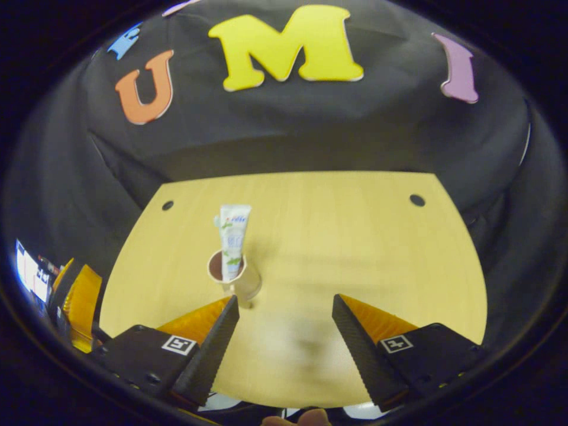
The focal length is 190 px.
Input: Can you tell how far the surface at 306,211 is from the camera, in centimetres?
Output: About 50.8cm from the camera.
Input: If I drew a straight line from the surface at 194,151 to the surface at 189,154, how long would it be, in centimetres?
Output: roughly 2.1cm
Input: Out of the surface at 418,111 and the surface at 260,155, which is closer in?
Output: The surface at 418,111 is closest.
